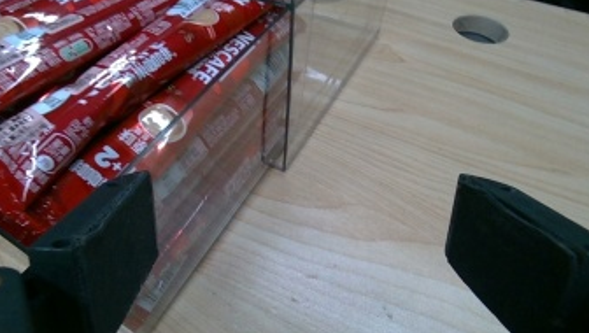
Could you check if pixel (489, 37) is closer to the camera than 18 centimeters? Return JSON.
Answer: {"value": false}
Need the farther of pixel (544, 0) and pixel (111, 23) from the camera. Return JSON.
Answer: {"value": "pixel (544, 0)"}
how far pixel (472, 114) from pixel (39, 276)
Give it in centimeters. Return JSON.
Answer: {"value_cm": 29.5}
Estimate, in the real 3D scene, the distance from pixel (544, 0) to pixel (489, 37). Give it in centimeters. Return JSON.
Answer: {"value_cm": 170.8}
